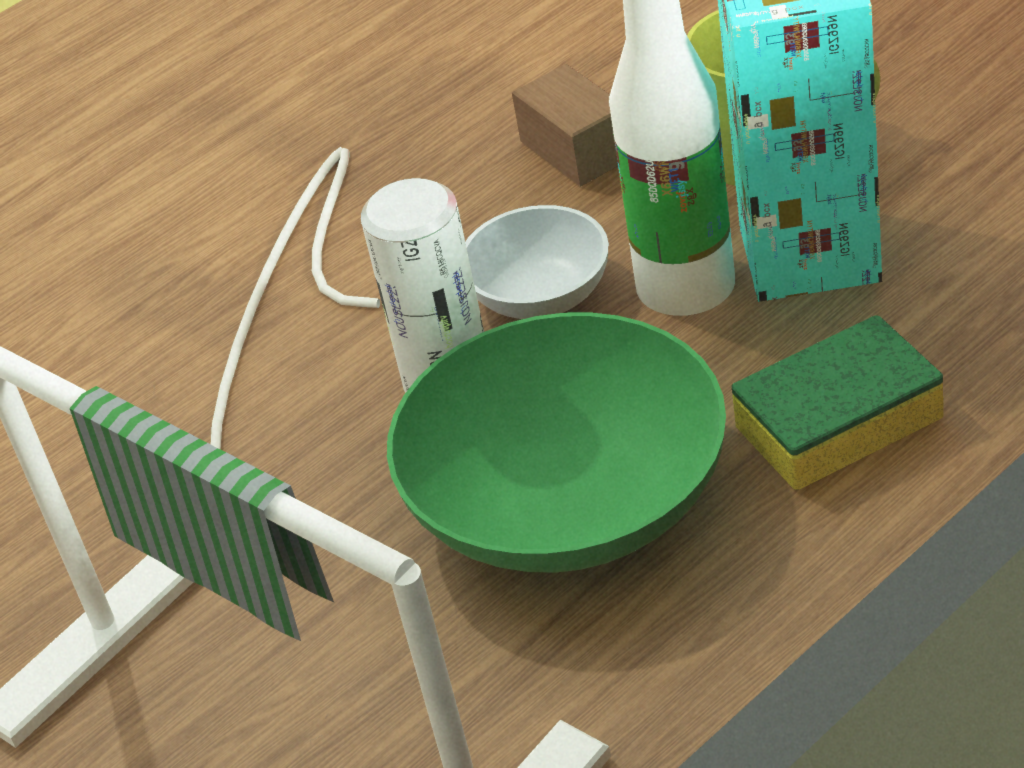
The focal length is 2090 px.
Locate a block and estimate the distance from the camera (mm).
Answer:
[567,123], 1327 mm

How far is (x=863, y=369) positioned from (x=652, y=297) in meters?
0.156

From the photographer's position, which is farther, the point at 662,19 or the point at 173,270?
the point at 173,270

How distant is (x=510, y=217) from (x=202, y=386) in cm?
21.4

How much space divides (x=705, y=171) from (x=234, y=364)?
0.308m

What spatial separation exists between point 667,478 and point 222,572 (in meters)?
0.292

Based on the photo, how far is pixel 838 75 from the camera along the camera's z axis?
1.134 metres

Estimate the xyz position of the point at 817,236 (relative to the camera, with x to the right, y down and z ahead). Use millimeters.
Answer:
(176, -85, 1208)

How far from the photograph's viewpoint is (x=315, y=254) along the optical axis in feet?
4.352

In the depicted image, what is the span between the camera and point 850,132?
1160mm

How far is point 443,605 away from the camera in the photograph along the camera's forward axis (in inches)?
43.40

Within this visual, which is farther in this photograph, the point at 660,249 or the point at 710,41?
the point at 710,41

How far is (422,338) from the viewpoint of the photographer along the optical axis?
1170 millimetres

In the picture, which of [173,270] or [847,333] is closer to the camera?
[847,333]

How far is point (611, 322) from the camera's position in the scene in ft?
3.840

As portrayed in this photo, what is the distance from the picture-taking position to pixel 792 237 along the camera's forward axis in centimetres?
120.8

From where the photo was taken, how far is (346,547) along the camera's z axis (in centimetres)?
85.3

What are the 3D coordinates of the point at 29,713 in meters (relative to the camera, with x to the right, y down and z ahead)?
(-0.248, 0.169, 1.075)
